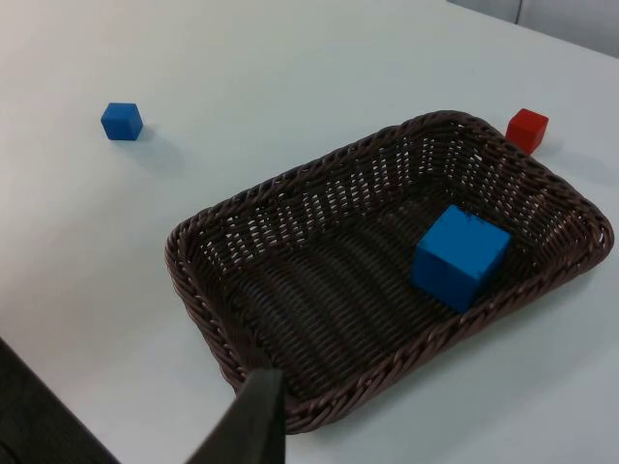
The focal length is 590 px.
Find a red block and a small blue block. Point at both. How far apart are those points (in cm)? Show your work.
Red block: pixel (526, 129), depth: about 56.7 cm
Small blue block: pixel (121, 121), depth: about 61.0 cm
Gap across the image: about 40.1 cm
Depth gap = 61.0 - 56.7 = 4.3 cm
Distance = sqrt(gap across the image^2 + depth gap^2) = sqrt(40.1^2 + 4.3^2) = 40.3 cm
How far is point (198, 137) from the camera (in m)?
0.629
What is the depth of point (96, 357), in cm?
45.7
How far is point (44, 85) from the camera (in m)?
0.702
